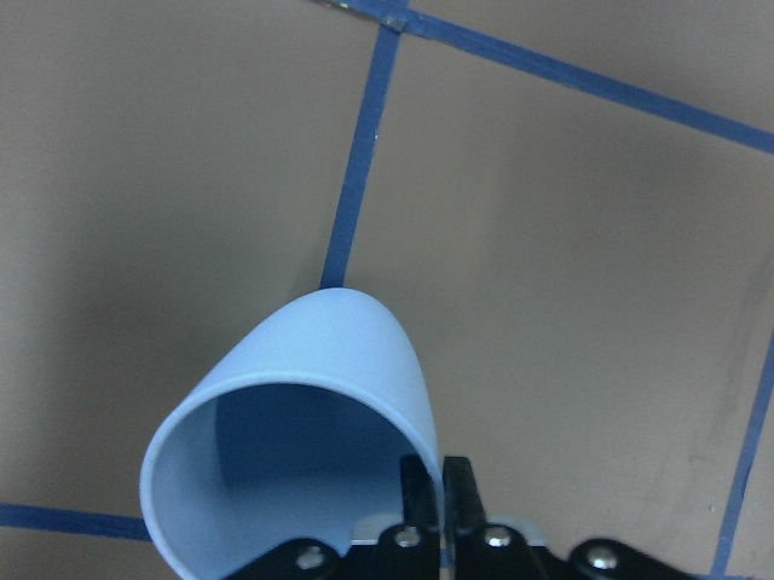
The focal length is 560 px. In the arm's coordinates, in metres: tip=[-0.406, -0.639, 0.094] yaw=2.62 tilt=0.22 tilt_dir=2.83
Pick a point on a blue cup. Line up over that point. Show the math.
Blue cup: pixel (318, 399)
Spot straight below the gripper: (396, 439)
Gap right in the picture ≈ -0.026 m
Gap up in the picture ≈ 0.007 m
Picture right, in the arm's axes = (cos(yaw), sin(yaw)) = (cos(2.62), sin(2.62)) = (-0.867, 0.498)
Picture up, in the arm's axes = (-sin(yaw), cos(yaw)) = (-0.498, -0.867)
Move = gap right × picture right + gap up × picture up = -0.026 × (-0.867, 0.498) + 0.007 × (-0.498, -0.867) = (0.019, -0.019) m
Goal = tip + move = (-0.406, -0.639) + (0.019, -0.019) = (-0.387, -0.658) m
Distance to move = √(0.019² + (-0.019)²) = 0.027 m
Lined up to begin with (within 0.02 m)? 0.027 ≥ 0.02, so no
